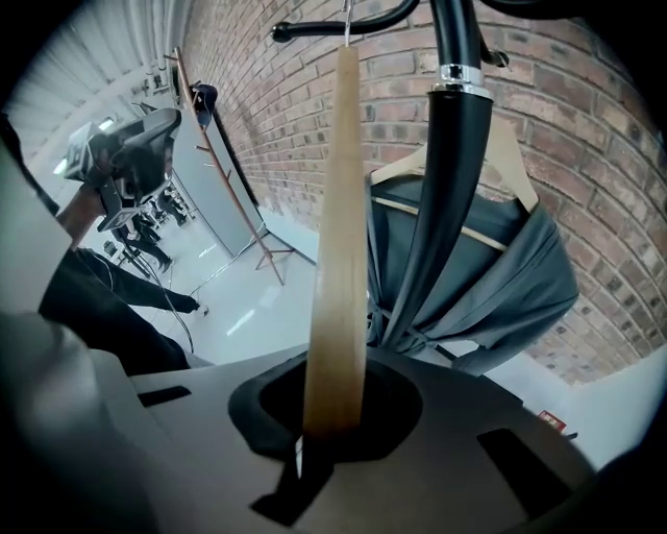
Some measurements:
Input: Would you say the spot at (405,324) lies more than 60 cm from where the camera is? (Y/N)
Output: N.
Input: Identify the one closer to the camera: the spot at (210,283) or the spot at (434,131).
Output: It looks like the spot at (434,131) is nearer.
Input: Estimate the distance between the camera and the spot at (222,195). [cm]
Output: The spot at (222,195) sits about 125.6 cm away.
Input: Which has the lower depth value, the spot at (414,243) or the spot at (373,333)?
Output: The spot at (414,243) is the nearer one.
Input: depth from camera for the spot at (268,339)
[cm]
Output: That's 101.9 cm.
